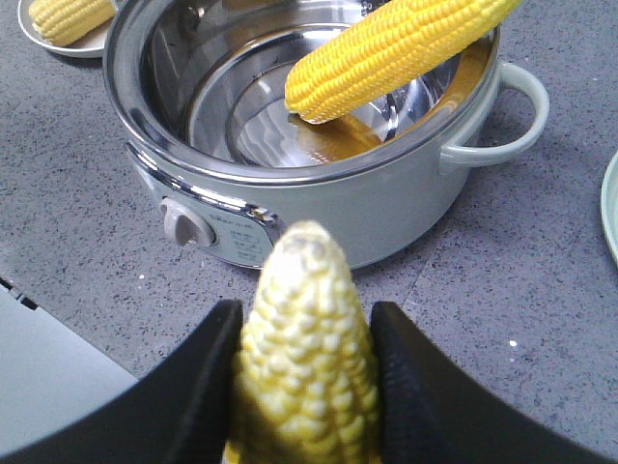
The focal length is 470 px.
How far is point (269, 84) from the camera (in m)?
0.40
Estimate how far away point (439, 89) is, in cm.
31.6
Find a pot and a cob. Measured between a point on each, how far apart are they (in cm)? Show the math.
Pot: at (233, 169), depth ≈ 24.6 cm
Cob: at (408, 36), depth ≈ 26.4 cm
Offset in the image plane ≈ 12.1 cm
Depth offset = 26.4 − 24.6 = 1.8 cm
Straight-line distance = √(offset in the image plane² + depth offset²) = √(12.1² + 1.8²) = 12.2 cm
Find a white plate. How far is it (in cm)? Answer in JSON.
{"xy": [89, 47], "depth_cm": 50.0}
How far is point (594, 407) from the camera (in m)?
0.29
